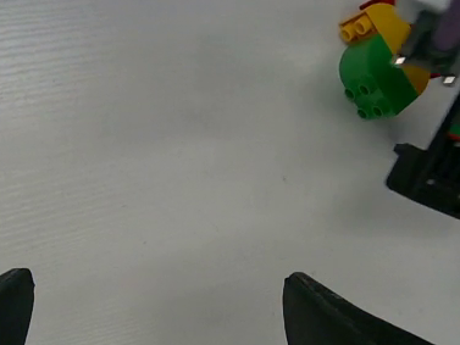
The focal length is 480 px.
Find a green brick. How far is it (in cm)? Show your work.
Position in the image: (378, 88)
Edges: (350, 45), (394, 114)
Apparent span = √((394 - 350)² + (114 - 45)²) = 82 px
True span ≈ 5.2 cm
Depth = focal length × true span / apparent span = 480 × 5.2 / 82 = 30.4 cm
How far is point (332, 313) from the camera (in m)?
0.105
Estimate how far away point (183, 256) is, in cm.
30.6
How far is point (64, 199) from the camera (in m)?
0.287
